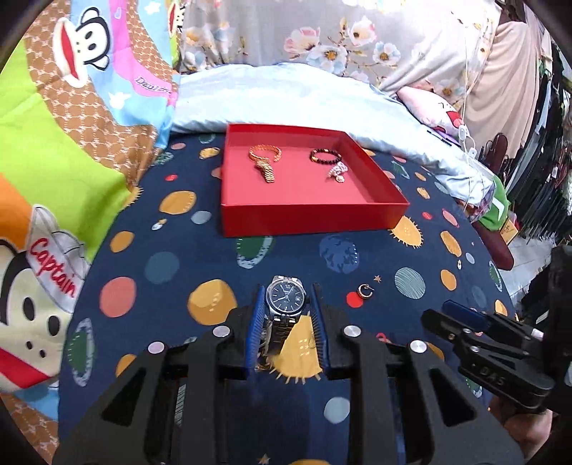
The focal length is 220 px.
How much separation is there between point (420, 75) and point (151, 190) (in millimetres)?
1423

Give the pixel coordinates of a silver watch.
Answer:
(284, 304)

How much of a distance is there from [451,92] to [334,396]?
1589 millimetres

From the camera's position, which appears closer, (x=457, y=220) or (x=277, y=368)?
(x=277, y=368)

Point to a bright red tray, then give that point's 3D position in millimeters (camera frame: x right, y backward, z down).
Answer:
(311,215), at (29, -247, -19)

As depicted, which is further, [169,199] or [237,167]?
[237,167]

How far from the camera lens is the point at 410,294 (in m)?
0.231

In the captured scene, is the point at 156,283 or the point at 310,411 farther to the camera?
the point at 156,283

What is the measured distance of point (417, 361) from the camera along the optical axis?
2.10 inches

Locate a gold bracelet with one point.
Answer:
(258, 158)

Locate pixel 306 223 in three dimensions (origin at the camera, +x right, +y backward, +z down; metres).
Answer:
(0.024, -0.256, -0.010)

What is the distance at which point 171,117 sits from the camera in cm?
37.9

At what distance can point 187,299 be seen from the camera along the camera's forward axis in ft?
0.623

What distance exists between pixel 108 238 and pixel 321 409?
1.008ft

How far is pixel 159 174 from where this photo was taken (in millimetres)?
318

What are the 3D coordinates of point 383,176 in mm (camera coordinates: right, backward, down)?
(152, -314, -87)

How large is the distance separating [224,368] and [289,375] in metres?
0.124

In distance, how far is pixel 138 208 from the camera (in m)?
0.260

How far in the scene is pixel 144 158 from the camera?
0.314 meters

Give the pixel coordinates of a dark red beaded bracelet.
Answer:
(323, 155)

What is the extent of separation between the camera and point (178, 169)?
33.2cm
